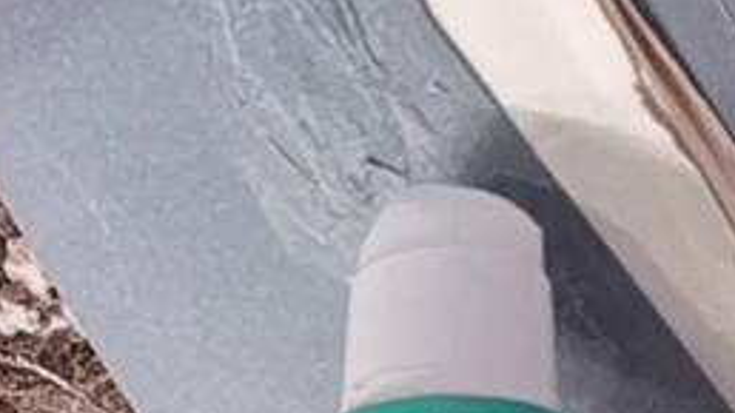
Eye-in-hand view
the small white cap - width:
0.8 in
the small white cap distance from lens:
3.6 in
